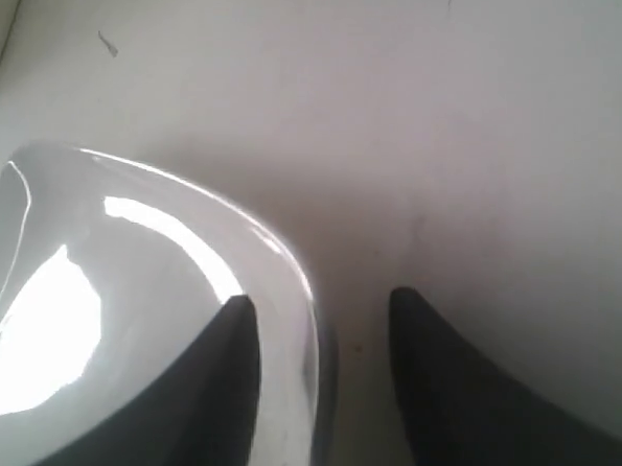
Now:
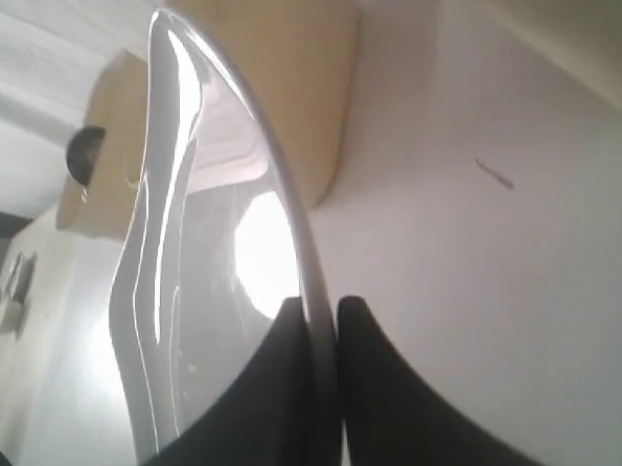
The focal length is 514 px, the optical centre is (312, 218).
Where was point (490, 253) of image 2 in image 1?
[80, 93]
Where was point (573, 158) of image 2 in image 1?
out of view
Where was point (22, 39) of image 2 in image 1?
out of view
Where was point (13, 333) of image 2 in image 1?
out of view
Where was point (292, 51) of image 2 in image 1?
out of view
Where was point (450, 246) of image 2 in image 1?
[52, 92]
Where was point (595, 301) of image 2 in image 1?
[142, 129]
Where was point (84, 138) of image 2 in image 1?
out of view
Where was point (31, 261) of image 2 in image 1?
out of view
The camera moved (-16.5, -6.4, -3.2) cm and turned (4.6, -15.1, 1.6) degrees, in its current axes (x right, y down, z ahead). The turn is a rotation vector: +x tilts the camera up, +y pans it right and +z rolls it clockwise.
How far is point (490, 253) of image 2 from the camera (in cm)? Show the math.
In image 1: (80, 93)
Lens distortion: small
Without the rotation = (80, 93) rotated by (-4.6, 15.1, -1.6) degrees = (229, 148)
Shift in x = 229 - 490 = -261 px
Pixels from centre = 229 - 312 = -83 px
Depth = (focal length * move right - pixels from centre * move ahead) / shift = (514 * (-16.5) - (-83) * (-3.2)) / (-261) = (-8481 - 265.6) / (-261) = -8746.6 / (-261) = 33.5 cm
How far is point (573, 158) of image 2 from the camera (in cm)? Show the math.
In image 1: out of view, so can't triangulate
Depth by eye ~ 31.5 cm
